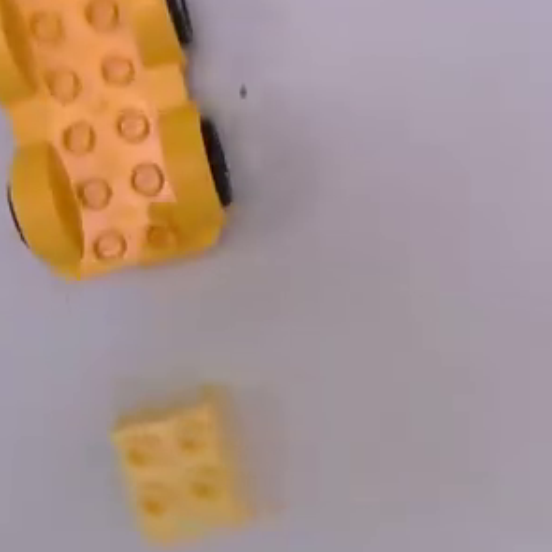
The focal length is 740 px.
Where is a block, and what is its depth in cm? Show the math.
Location: (174, 451)
Opposite edges: (166, 408), (197, 535)
Size in the image = sqrt((197 - 166)**2 + (535 - 408)**2) = 131 px
True size ~ 4.1 cm
Distance = focal length * true size / size in the image = 740 * 4.1 / 131 = 23.2 cm
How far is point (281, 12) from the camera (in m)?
0.226
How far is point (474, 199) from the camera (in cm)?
23.5
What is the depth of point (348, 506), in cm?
24.8
